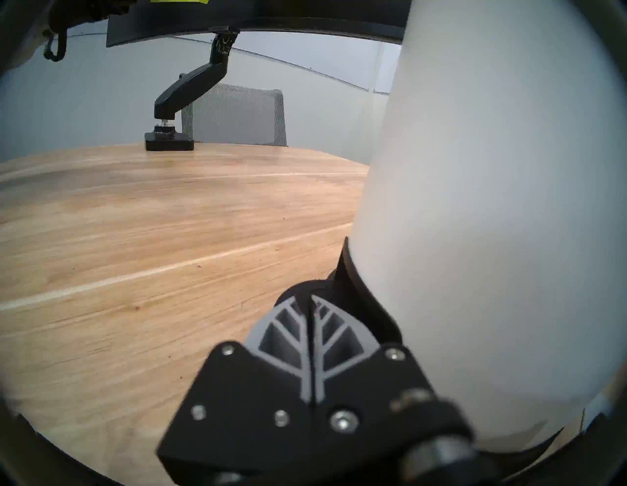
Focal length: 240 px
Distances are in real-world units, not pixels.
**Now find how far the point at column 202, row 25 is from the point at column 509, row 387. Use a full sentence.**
Measured in 3D, the distance from the point at column 509, row 387 to the point at column 202, row 25 is 0.522 metres.

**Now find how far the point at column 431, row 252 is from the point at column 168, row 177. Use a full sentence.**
Measured in 3D, the distance from the point at column 168, row 177 to the point at column 431, row 252 is 0.356 metres.

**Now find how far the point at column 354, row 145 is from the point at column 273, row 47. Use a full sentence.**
Measured in 3D, the distance from the point at column 273, row 47 to the point at column 354, row 145 is 1.239 metres.

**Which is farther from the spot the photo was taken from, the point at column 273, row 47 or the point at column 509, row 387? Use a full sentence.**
Comparing the point at column 509, row 387 and the point at column 273, row 47, the more distant object is the point at column 273, row 47.

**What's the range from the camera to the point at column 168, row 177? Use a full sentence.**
The distance from the camera to the point at column 168, row 177 is 0.319 metres.

